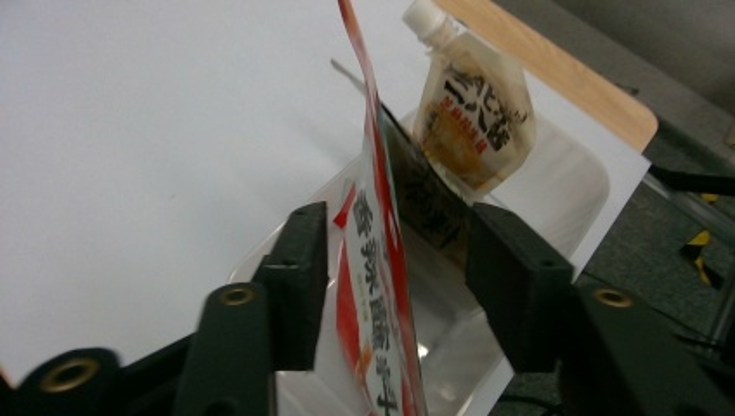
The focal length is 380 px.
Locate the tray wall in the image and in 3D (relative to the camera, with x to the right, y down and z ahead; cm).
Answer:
[572, 174], at (14.6, -2.4, 26.6)

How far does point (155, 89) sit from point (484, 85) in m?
0.289

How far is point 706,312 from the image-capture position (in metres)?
1.016

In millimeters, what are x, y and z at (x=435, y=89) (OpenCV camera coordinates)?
(47, -80, 255)

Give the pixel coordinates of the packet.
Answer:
[382, 330]

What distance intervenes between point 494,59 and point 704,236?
1.288 m

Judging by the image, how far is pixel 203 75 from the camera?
35.1cm

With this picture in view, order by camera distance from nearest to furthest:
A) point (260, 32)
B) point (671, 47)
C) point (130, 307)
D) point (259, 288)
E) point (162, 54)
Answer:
point (259, 288)
point (130, 307)
point (162, 54)
point (260, 32)
point (671, 47)

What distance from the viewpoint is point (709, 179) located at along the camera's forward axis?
1.039 metres

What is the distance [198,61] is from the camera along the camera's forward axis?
357mm

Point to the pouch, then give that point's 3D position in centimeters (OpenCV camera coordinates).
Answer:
(472,111), at (6.7, -6.1, 23.8)

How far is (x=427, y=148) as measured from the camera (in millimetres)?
278

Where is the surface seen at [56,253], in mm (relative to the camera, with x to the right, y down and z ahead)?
(-225, 34, 271)

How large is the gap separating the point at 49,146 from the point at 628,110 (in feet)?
1.877

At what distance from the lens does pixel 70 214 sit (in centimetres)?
28.4

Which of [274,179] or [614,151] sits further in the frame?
[614,151]

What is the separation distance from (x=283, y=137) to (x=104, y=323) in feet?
0.631

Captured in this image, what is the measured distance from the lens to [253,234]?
0.294 m

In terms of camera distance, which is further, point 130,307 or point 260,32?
point 260,32

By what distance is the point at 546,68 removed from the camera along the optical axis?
43.6 centimetres
